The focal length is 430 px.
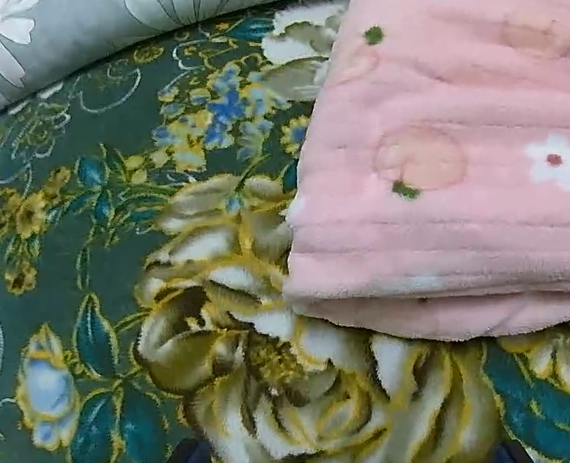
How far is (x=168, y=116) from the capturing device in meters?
0.331

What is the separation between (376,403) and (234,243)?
12.9cm

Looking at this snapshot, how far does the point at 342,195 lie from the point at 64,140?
0.288 metres

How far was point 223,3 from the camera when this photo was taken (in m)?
0.372

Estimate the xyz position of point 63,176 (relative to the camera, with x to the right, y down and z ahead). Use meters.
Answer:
(-0.190, -0.056, 0.336)

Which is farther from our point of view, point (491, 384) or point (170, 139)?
point (170, 139)

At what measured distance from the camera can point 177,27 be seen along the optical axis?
15.25 inches

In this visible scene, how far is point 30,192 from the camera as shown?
0.342 meters

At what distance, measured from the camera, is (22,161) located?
365 millimetres

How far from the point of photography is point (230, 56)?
346 millimetres

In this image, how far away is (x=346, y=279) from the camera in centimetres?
19.3

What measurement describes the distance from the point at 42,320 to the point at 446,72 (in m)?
0.314

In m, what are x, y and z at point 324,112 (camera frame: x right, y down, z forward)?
(0.019, -0.064, 0.223)

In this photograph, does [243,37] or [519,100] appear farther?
[243,37]

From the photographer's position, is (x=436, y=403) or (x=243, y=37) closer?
(x=436, y=403)

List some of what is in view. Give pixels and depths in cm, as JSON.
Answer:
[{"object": "green floral blanket", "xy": [84, 355], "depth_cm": 26.2}]

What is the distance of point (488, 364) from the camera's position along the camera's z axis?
205 mm

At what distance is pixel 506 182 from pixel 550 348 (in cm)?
9.9
